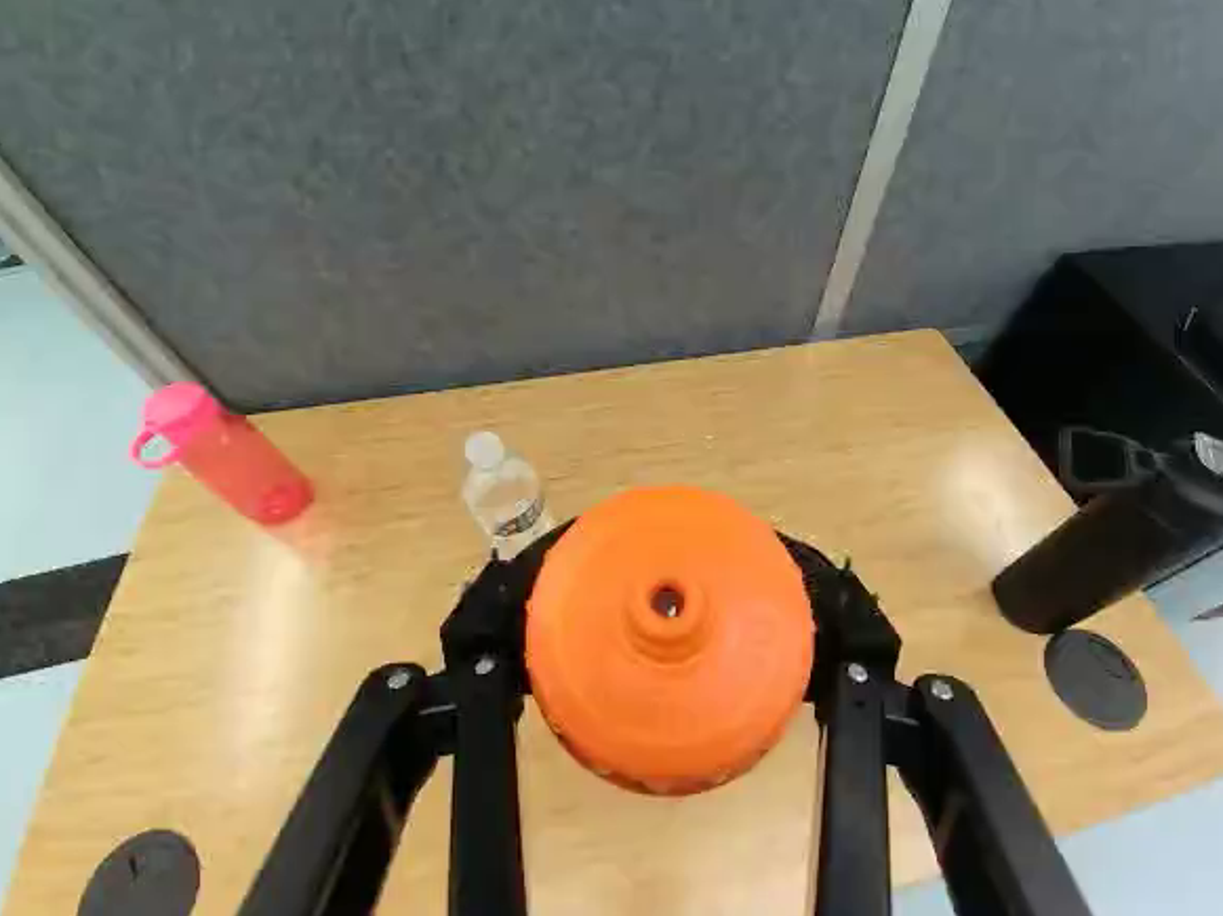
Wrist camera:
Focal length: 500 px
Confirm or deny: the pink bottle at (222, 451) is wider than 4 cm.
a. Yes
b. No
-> a.
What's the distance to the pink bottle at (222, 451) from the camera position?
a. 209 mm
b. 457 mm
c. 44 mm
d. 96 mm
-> b.
